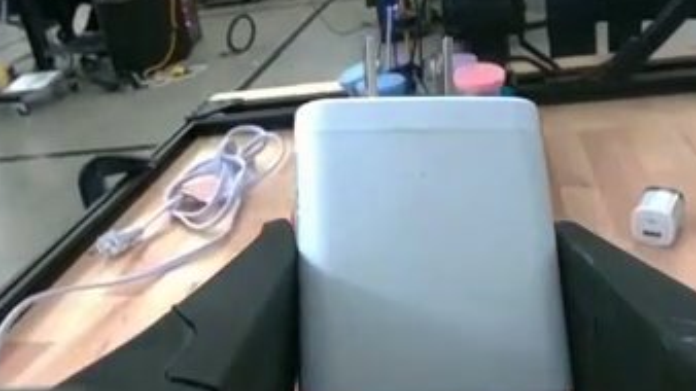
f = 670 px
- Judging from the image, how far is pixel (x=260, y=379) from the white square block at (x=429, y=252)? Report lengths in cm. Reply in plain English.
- Around 2.9cm.
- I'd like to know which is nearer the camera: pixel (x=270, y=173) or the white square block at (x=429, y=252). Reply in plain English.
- The white square block at (x=429, y=252), I think.
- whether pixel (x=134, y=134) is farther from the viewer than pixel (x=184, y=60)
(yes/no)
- No
